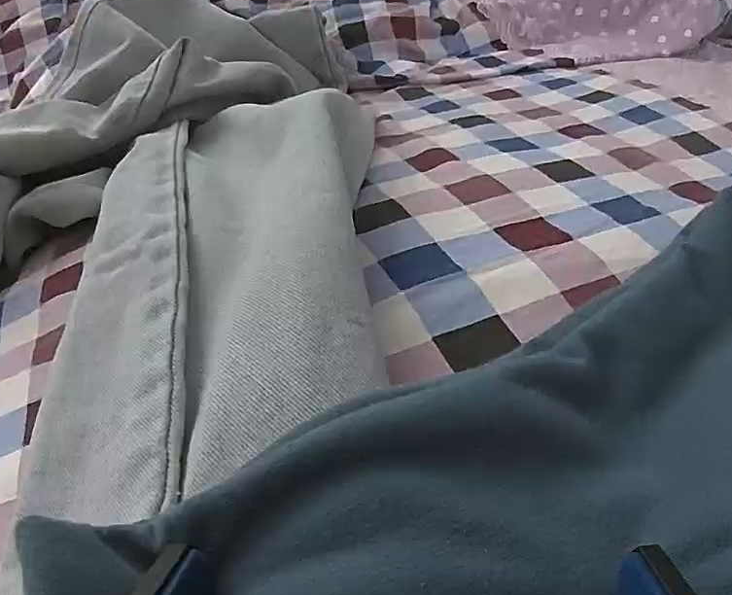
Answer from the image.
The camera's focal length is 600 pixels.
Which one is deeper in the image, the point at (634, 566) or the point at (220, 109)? the point at (220, 109)
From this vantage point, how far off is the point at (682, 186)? roughly 26.6 cm
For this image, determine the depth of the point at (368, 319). roughly 17.4 cm
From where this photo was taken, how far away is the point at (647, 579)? roughly 8.9 cm
